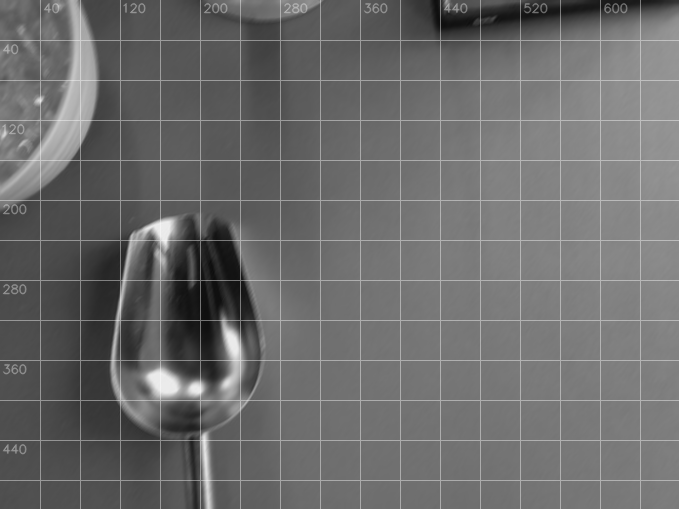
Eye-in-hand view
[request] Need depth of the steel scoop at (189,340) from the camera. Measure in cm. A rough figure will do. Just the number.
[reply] 33
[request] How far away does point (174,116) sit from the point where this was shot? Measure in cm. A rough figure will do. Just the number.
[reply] 36
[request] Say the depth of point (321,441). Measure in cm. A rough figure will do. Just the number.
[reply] 35
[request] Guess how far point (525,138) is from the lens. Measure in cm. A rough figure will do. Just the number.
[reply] 36
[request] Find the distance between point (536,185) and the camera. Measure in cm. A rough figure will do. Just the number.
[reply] 36
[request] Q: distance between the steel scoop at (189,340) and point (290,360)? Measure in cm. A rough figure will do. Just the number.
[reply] 7
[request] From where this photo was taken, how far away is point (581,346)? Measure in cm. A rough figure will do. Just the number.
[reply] 36
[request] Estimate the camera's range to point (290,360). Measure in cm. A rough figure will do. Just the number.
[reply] 35
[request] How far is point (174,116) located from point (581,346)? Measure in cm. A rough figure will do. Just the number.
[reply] 34
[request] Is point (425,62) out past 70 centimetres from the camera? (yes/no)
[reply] No.
